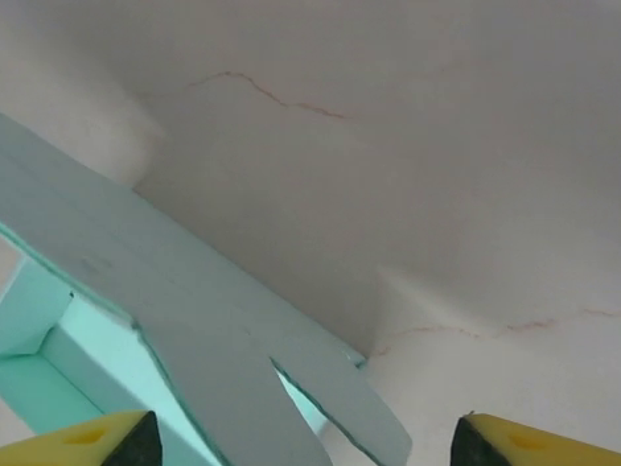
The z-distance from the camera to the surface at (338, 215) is 23.7 centimeters.
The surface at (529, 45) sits 22.5 centimeters from the camera.
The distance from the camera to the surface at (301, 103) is 25.1 centimeters.
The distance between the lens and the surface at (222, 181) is 25.7 centimeters.
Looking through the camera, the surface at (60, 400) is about 24.9 centimeters away.
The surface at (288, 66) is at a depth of 25.7 centimeters.
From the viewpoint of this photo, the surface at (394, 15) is 24.5 centimeters away.
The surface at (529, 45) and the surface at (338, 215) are 10.9 centimeters apart.
